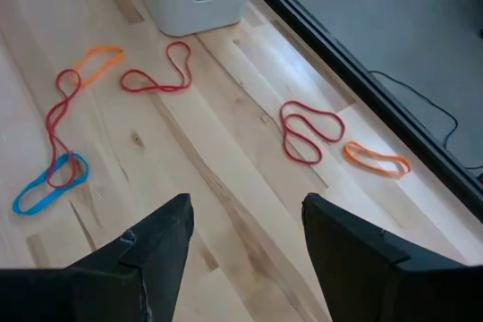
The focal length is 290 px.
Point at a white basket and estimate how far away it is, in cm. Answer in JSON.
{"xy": [183, 17], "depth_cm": 36.0}
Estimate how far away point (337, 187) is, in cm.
31.6
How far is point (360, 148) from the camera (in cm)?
34.3
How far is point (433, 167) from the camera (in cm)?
34.0
